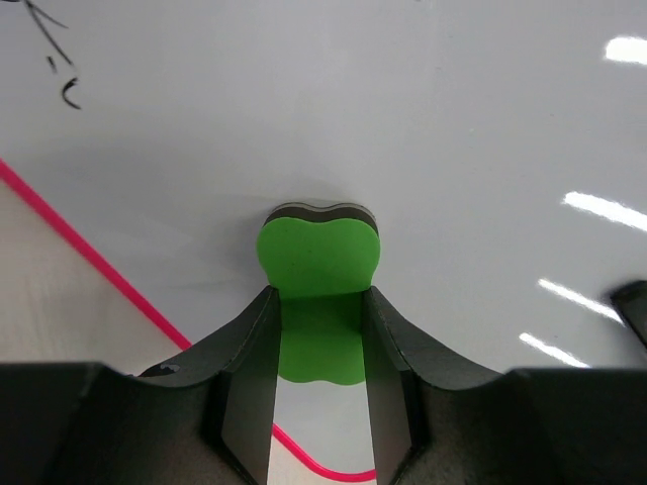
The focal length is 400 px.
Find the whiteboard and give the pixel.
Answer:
[425, 121]

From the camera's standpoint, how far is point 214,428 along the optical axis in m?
0.059

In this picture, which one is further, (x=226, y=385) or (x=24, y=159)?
(x=24, y=159)

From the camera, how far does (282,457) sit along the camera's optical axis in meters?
0.203

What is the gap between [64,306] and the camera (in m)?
0.158

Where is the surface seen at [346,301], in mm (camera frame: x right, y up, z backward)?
(7, -19, -140)

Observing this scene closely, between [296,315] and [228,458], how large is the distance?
7.6 centimetres

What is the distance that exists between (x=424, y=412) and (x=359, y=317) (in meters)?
0.088

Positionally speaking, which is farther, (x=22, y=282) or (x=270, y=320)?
(x=22, y=282)

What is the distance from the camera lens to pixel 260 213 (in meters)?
0.155

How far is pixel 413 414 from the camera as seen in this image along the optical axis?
60mm

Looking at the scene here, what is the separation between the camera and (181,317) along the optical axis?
177 mm

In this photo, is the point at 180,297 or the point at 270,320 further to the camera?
the point at 180,297

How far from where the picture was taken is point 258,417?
94 mm

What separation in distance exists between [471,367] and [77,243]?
155 millimetres

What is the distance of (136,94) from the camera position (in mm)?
138

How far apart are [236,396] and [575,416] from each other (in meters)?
0.055

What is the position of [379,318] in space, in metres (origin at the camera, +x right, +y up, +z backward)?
(0.015, -0.019, -0.107)

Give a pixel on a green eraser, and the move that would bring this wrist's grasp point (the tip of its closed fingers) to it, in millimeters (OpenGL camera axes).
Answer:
(318, 268), offset (-1, 11, 14)
